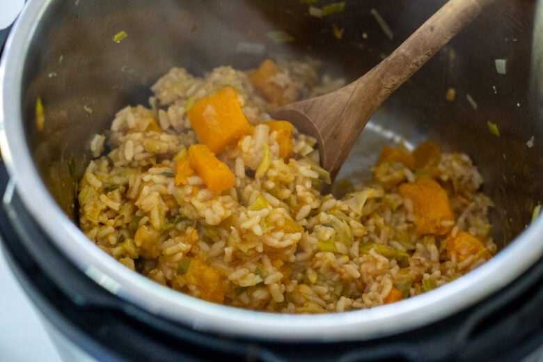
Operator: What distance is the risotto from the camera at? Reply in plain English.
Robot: 42.4cm.
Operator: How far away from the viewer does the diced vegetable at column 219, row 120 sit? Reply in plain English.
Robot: Roughly 44.0cm.
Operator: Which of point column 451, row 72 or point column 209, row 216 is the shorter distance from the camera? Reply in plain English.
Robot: I'd say point column 209, row 216.
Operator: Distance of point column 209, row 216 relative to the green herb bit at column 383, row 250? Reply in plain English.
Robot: They're about 8.6cm apart.
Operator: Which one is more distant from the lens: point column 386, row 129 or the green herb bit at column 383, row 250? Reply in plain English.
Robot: Point column 386, row 129 lies farther out.
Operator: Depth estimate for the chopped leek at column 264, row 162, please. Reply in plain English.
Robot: It's roughly 43.0cm from the lens.
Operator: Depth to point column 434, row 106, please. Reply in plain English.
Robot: The depth is 50.0cm.
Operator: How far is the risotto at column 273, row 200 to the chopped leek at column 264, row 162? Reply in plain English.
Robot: 1.9cm
